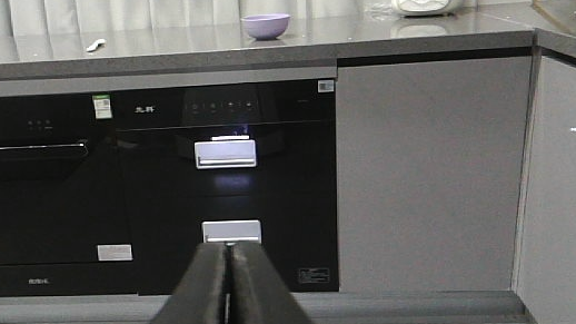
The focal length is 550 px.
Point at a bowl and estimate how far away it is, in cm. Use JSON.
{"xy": [261, 26], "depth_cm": 142.0}
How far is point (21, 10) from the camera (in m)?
2.020
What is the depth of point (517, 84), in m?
1.329
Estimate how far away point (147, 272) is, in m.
1.604
